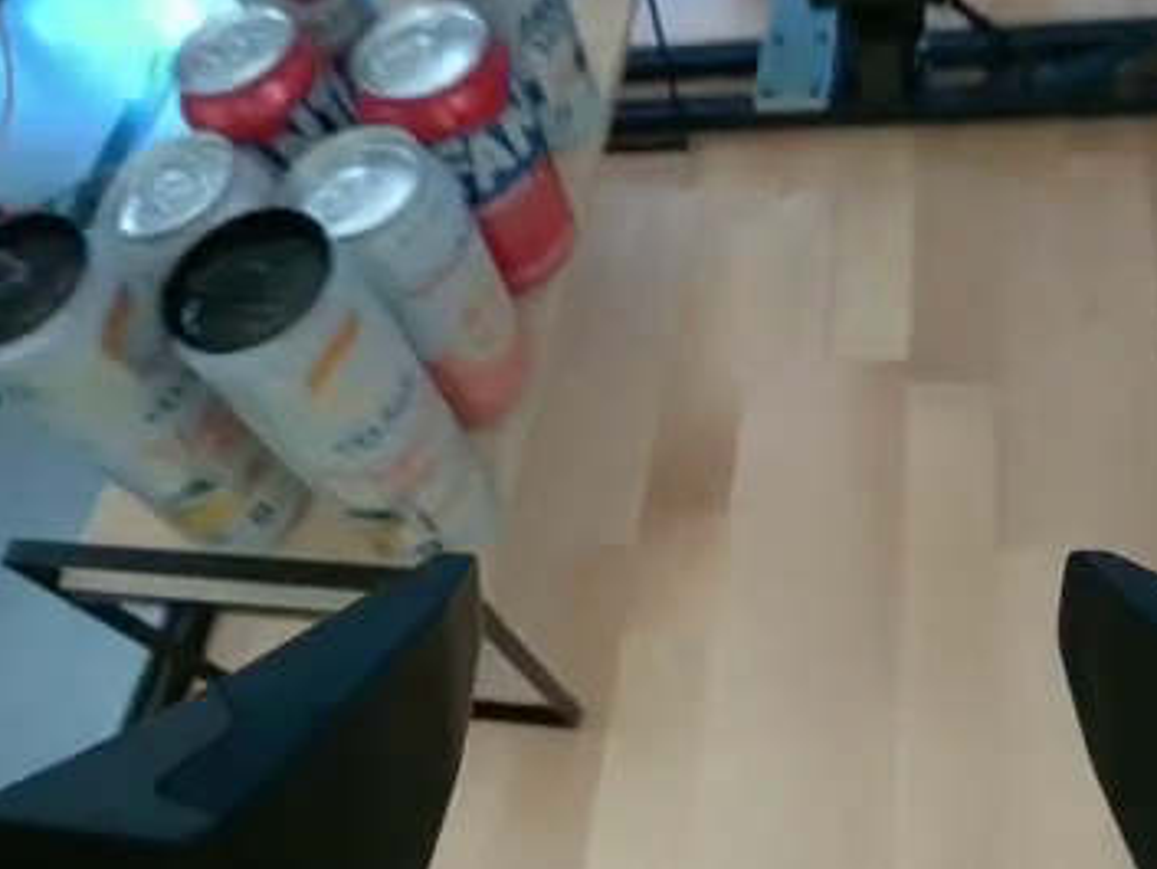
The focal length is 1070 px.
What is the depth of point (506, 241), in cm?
45.8
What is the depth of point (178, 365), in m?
0.37
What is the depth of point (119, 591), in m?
0.45
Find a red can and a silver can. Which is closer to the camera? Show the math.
Red can: at (263, 86), depth ≈ 42.5 cm
Silver can: at (283, 332), depth ≈ 29.9 cm
Depths: 29.9 < 42.5
Answer: silver can
